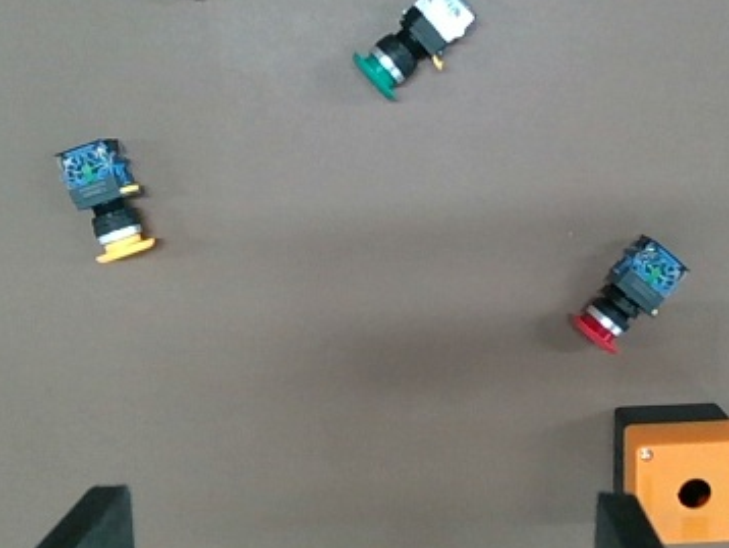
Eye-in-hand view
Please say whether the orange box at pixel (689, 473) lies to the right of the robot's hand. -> yep
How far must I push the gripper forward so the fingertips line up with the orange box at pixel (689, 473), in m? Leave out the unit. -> 0.329
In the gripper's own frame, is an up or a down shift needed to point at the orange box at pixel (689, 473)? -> down
